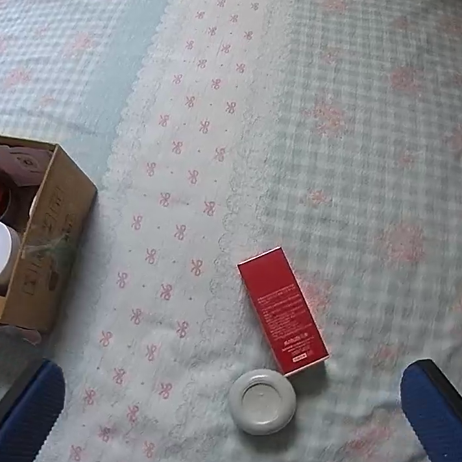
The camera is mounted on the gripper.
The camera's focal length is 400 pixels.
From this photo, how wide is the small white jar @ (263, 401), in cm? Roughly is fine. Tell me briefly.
Somewhere near 6 cm.

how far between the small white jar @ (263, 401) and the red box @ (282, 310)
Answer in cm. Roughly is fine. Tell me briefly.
Looks like 8 cm.

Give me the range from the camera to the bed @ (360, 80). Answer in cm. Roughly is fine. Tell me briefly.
I'd estimate 42 cm.

